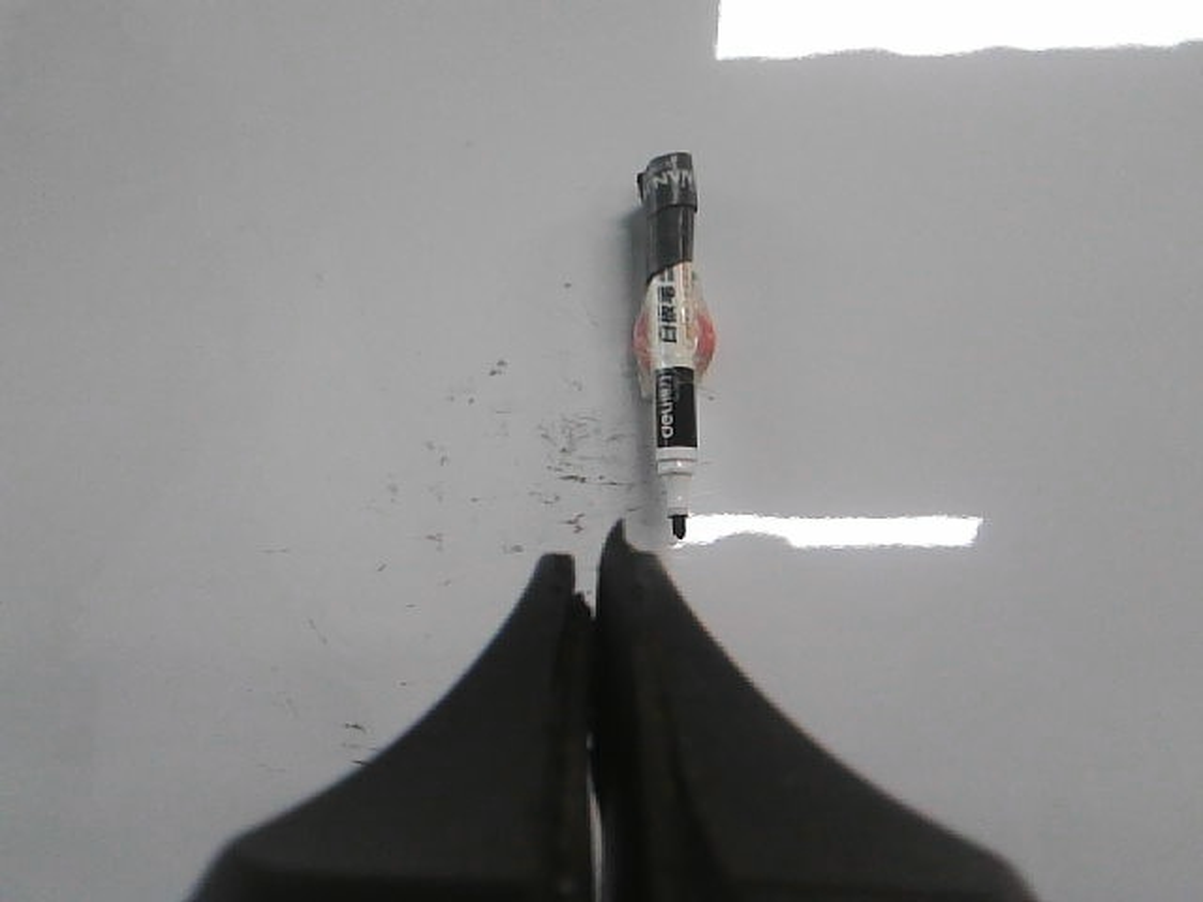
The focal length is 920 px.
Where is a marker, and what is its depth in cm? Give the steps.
Location: (673, 348)
Edge pixels: (673, 153), (673, 536)
Apparent size = 536 - 153 = 383 px
Physical size: about 13.5 cm
Depth = focal length * physical size / apparent size = 920 * 13.5 / 383 = 32.4 cm
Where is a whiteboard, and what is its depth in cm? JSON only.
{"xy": [245, 282], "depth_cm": 35.1}
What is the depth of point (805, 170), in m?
0.36
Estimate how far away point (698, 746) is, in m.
0.07
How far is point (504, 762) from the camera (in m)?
0.07
